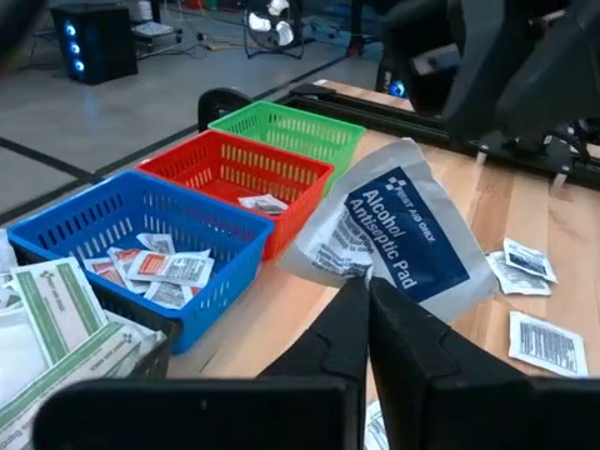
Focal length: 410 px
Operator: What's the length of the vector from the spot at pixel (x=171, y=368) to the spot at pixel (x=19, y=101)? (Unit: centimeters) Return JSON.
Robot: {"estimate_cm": 318.4}
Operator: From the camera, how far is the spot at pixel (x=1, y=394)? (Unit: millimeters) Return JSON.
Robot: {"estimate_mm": 197}
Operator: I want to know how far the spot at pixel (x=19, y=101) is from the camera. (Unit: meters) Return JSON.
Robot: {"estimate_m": 2.781}
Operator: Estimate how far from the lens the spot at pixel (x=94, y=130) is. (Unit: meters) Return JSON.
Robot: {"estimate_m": 2.506}
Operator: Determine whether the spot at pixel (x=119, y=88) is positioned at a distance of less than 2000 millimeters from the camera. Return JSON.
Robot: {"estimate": false}
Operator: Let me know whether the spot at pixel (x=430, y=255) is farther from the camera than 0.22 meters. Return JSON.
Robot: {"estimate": false}
